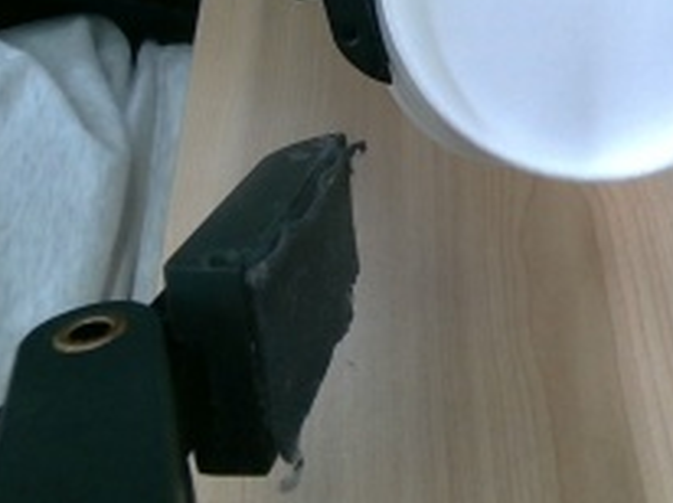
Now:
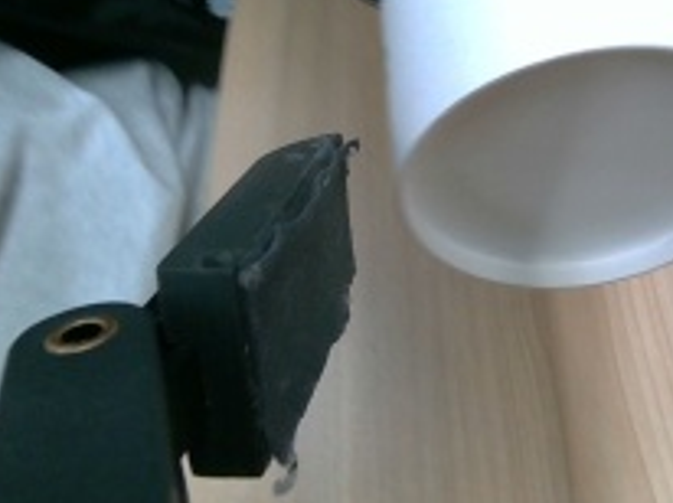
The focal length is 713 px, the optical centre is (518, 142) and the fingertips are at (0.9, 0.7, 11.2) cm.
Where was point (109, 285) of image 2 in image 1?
[47, 257]
